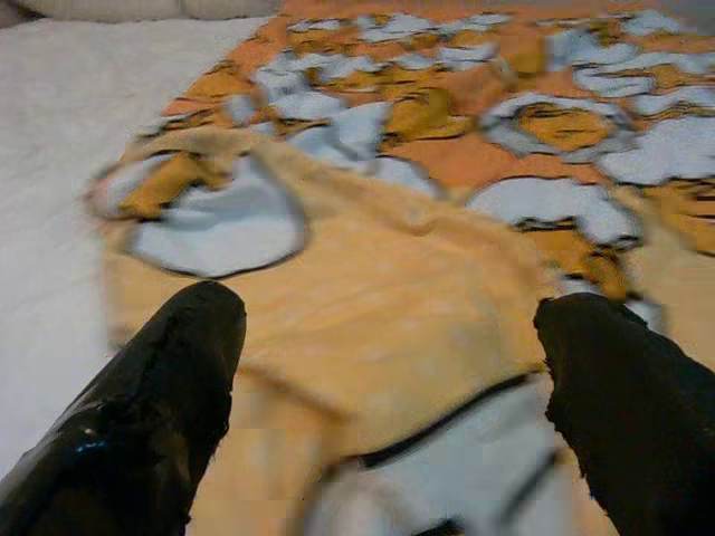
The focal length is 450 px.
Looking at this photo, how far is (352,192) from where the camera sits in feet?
1.23

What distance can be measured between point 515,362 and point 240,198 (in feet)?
0.78

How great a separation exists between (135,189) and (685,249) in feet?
1.39

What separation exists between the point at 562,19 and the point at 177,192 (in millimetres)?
917

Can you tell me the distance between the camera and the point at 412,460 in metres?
0.18

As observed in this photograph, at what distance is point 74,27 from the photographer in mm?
1099

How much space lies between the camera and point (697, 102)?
21.67 inches

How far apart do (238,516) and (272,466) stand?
0.95 inches

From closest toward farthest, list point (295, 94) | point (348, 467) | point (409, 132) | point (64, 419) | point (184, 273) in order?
point (64, 419)
point (348, 467)
point (184, 273)
point (409, 132)
point (295, 94)

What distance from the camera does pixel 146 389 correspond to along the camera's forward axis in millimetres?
63

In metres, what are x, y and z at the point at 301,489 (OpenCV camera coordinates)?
(-0.023, 0.093, 0.189)

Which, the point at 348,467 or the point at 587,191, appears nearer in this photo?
the point at 348,467

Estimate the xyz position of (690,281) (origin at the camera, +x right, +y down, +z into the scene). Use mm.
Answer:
(230, 11, 312)

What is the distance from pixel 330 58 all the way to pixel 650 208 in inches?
22.62

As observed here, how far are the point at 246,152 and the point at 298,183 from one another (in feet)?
0.17

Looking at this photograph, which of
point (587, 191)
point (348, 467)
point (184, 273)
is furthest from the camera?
point (587, 191)

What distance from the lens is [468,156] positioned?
0.47 metres

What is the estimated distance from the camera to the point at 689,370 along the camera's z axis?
0.223ft

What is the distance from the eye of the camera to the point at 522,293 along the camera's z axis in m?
0.28

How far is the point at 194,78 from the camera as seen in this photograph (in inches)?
29.10

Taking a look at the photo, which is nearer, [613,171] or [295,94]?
[613,171]

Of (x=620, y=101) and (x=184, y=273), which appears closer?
(x=184, y=273)

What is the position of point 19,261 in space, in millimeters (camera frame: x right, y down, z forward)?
(-281, -4, 379)
